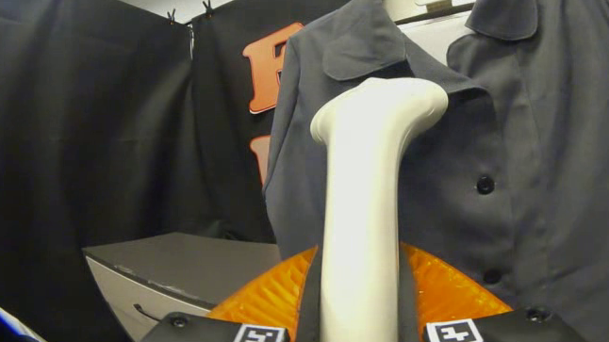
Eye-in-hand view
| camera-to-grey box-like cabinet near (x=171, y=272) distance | 50.3 centimetres |
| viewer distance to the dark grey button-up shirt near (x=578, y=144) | 17.9 centimetres |
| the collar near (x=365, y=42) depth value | 27.5 centimetres |
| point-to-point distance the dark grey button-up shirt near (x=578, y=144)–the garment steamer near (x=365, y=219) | 20.8 centimetres |
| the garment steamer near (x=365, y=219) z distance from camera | 12.3 centimetres |
